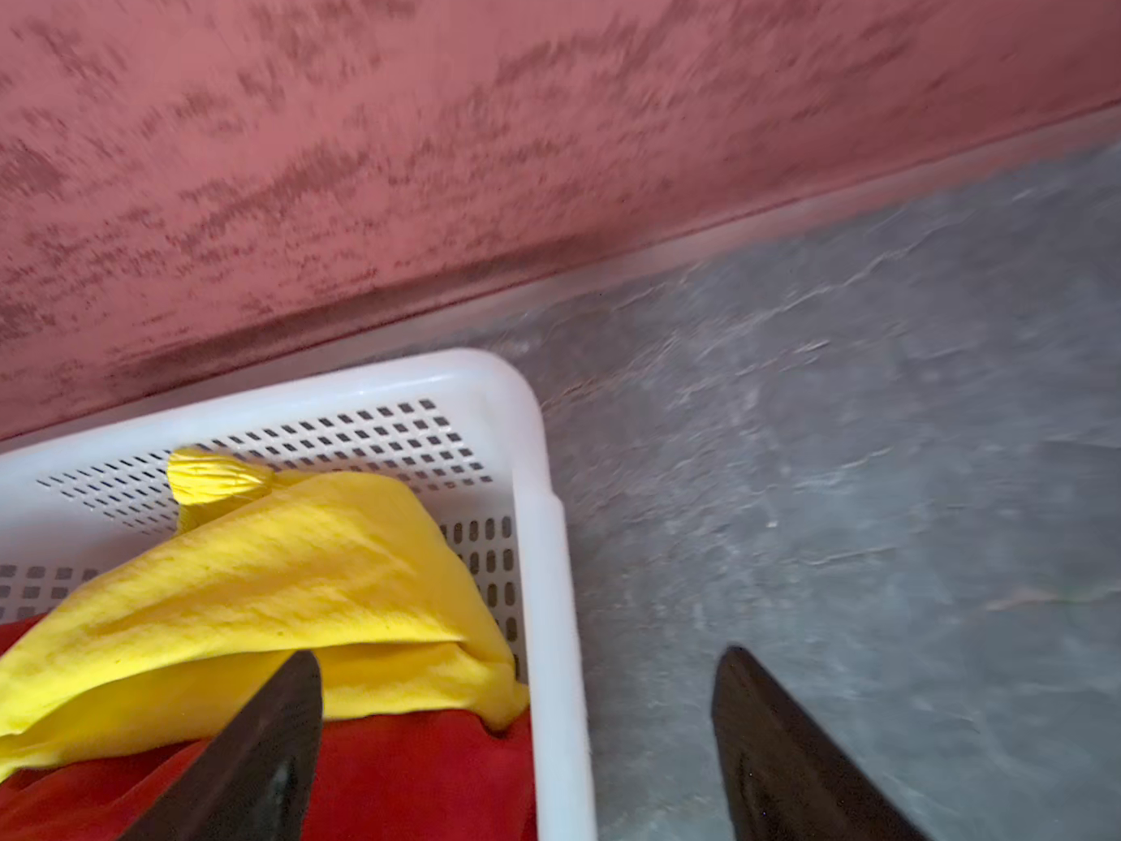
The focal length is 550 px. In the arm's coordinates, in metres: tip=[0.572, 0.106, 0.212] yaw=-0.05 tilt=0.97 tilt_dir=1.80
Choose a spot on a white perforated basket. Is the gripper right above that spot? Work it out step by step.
White perforated basket: at (61, 508)
Where the gripper would land: (654, 666)
Gap right in the image ≈ -0.328 m
Gap up in the image ≈ 0.080 m
Image right, in the arm's axes = (cos(yaw), sin(yaw)) = (cos(-0.05), sin(-0.05)) = (0.999, -0.050)
Image up, in the arm's axes = (-sin(yaw), cos(yaw)) = (0.050, 0.999)
Move = gap right × image right + gap up × image up = -0.328 × (0.999, -0.050) + 0.080 × (0.050, 0.999) = (-0.324, 0.096) m
Target = tip + move = (0.572, 0.106) + (-0.324, 0.096) = (0.248, 0.202) m
Length of the move = √((-0.324)² + 0.096²) = 0.338 m
Lined up (within 0.02 m)? 0.338 ≥ 0.02, so no
